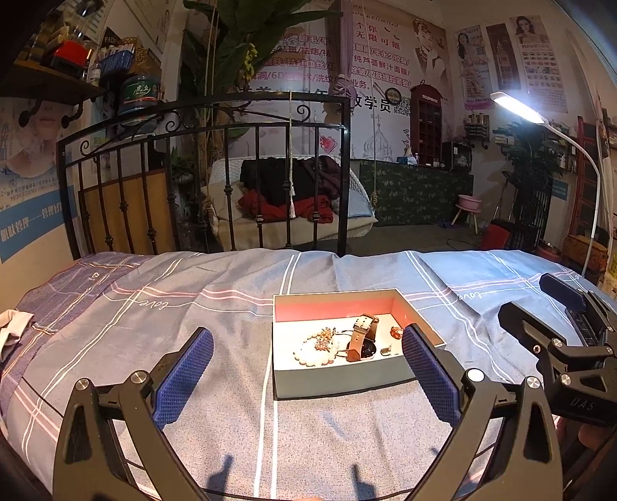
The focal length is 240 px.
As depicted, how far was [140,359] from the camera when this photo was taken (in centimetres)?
24.2

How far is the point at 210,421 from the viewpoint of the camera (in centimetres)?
17.9

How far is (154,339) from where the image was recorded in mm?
284

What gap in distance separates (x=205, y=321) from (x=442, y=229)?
283.4 cm

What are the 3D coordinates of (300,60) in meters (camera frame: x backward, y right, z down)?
(-1.981, -0.091, -2.264)

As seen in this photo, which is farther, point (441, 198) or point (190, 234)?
point (441, 198)

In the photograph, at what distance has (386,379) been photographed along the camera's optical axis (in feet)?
0.76

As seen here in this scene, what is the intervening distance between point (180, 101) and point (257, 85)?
194.8 cm

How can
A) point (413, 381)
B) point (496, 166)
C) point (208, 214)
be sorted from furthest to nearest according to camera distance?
point (496, 166), point (208, 214), point (413, 381)

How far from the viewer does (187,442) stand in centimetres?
15.0

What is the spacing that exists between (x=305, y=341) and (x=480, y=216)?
3327mm

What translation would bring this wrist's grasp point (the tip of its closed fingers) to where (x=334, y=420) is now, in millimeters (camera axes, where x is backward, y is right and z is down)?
(-65, 26, 125)

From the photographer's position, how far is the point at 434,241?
2138 mm

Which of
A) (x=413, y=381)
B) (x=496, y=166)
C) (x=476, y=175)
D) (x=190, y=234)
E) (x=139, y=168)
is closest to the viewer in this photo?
(x=413, y=381)

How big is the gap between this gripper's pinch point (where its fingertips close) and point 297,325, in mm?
227

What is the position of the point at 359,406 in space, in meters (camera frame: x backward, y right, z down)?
(-0.211, 0.054, 0.154)

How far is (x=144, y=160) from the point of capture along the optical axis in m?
0.66

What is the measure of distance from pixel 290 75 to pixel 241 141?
3.158 feet

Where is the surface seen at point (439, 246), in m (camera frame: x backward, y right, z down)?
(-2.003, 1.238, -0.123)

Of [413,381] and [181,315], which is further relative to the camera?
[181,315]

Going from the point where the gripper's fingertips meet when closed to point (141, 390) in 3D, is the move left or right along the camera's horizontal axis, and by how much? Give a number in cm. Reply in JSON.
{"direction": "left", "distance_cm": 5.5}

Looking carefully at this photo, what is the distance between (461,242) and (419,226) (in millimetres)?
593

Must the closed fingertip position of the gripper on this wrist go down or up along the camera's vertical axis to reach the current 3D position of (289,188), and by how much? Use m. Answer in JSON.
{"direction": "up", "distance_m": 0.302}

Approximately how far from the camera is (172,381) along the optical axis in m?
0.07

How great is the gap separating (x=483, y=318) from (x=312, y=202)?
130.3 cm

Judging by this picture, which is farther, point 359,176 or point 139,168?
point 359,176

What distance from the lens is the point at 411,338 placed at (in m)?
0.10
